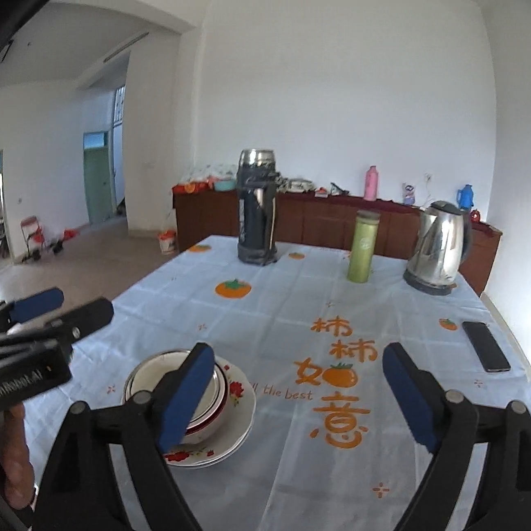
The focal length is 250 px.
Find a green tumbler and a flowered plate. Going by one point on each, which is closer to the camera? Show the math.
Green tumbler: at (366, 227), depth ≈ 60.0 cm
Flowered plate: at (230, 436), depth ≈ 23.0 cm
Compare the depths: 23.0 < 60.0
Closer: flowered plate
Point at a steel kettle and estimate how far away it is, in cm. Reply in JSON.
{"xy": [446, 231], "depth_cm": 57.2}
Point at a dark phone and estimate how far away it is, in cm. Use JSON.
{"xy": [493, 360], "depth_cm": 36.9}
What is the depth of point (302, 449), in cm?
25.4
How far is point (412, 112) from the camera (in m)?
1.95
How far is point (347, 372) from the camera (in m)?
0.38
